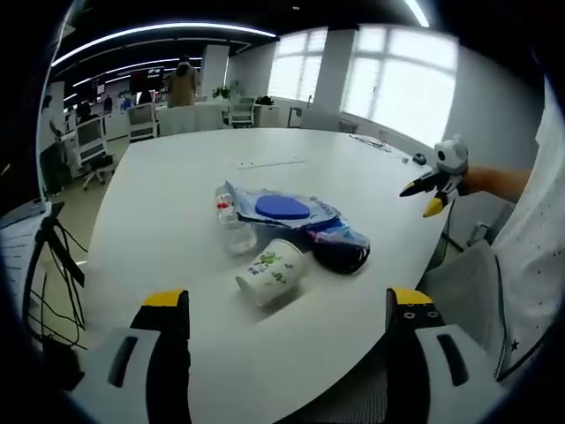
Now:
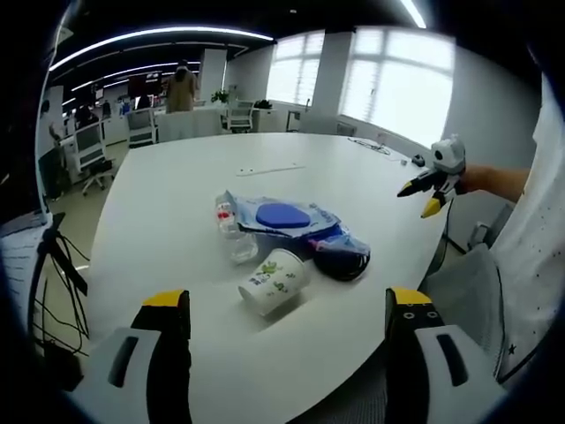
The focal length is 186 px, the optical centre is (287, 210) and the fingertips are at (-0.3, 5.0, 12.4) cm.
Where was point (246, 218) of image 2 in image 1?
[245, 208]
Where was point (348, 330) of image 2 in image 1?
[347, 324]
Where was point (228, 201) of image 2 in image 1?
[228, 192]
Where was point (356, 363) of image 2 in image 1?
[355, 358]
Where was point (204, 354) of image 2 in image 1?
[203, 348]
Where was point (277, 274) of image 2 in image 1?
[276, 264]
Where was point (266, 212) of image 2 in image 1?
[265, 203]
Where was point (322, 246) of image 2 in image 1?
[321, 237]
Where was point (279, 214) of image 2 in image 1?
[279, 205]
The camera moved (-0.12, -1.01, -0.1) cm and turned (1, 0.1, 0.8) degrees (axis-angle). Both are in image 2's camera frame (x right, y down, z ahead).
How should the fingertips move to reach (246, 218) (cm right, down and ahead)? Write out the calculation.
In image 1: (245, 208)
Lens distortion: small
With the camera's turn undone = (245, 208) rotated by (-1, -0.1, -0.8) degrees = (245, 212)
Parallax in y = 212 - 218 = -6 px, too small to triangulate
Depth by eye ≈ 30.0 cm
Right of the camera ≈ -6.8 cm
Down from the camera ≈ 1.4 cm
Offset = (right, down, depth) - fingertips = (-6.8, 1.4, 30.0) - (-0.3, 5.0, 12.4) = (-6.5, -3.6, 17.6) cm
Is that point where the fingertips would close? no
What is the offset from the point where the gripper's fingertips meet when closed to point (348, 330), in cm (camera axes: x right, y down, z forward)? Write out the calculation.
In image 1: (347, 324)
Lens distortion: too large to triangulate
Depth by eye ≈ 22.1 cm
Right of the camera ≈ 8.9 cm
Down from the camera ≈ 17.7 cm
Offset = (right, down, depth) - fingertips = (8.9, 17.7, 22.1) - (-0.3, 5.0, 12.4) = (9.2, 12.7, 9.7) cm
Is that point where the fingertips would close? no
